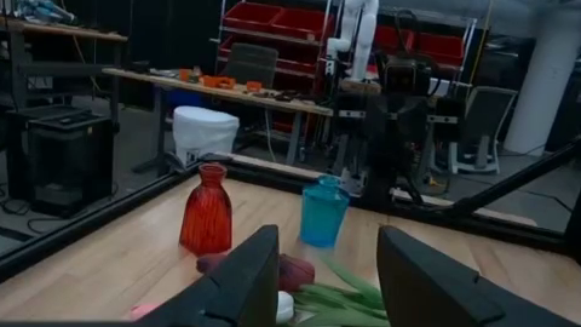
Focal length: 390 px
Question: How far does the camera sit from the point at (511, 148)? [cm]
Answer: About 490.1cm

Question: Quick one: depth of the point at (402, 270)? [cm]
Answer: About 8.6cm

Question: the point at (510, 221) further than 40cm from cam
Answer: Yes

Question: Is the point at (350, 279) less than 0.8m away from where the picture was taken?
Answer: Yes

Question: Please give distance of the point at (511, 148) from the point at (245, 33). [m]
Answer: About 3.573m

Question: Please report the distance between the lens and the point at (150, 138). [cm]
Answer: About 398.1cm

